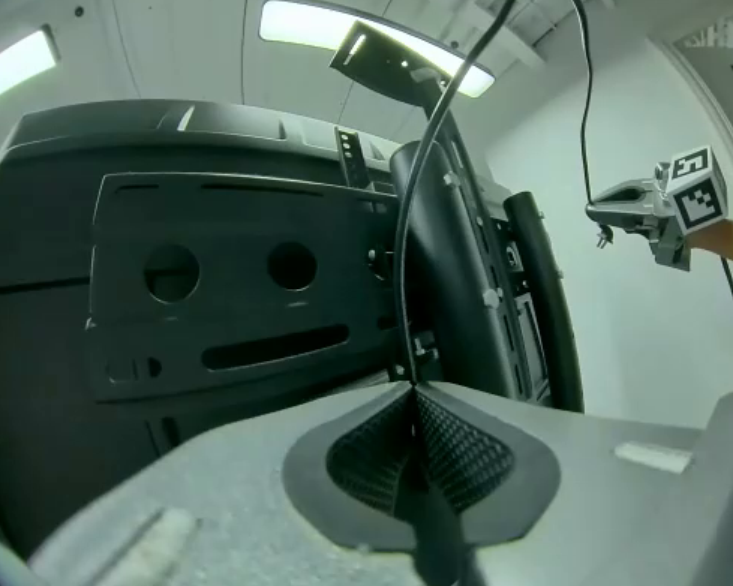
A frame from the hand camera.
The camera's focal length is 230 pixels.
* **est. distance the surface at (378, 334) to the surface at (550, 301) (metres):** 0.256
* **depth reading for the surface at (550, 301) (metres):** 0.245
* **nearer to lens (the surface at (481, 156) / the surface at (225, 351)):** surface at (225, 351)
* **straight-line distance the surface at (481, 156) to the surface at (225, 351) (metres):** 2.005
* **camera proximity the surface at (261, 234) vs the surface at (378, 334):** surface at (261, 234)
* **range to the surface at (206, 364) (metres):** 0.106
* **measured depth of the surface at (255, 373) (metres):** 0.116
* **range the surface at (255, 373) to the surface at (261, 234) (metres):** 0.079
